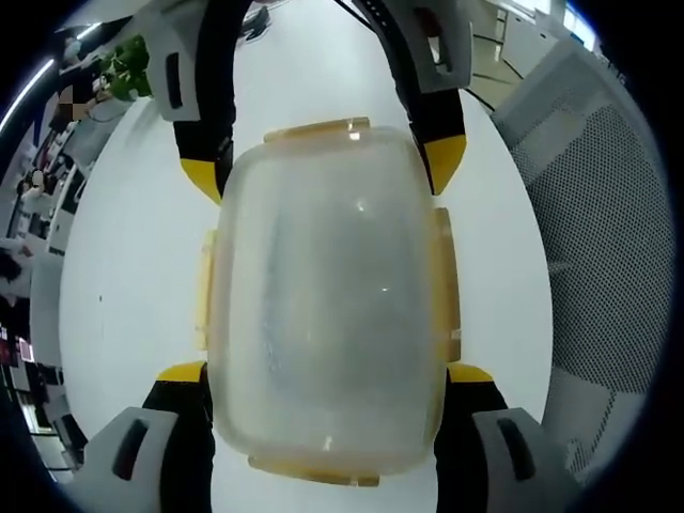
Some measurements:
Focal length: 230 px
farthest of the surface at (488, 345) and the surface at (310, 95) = the surface at (310, 95)
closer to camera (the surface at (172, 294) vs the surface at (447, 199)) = the surface at (447, 199)
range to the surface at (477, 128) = 0.18 m
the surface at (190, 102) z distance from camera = 0.06 m
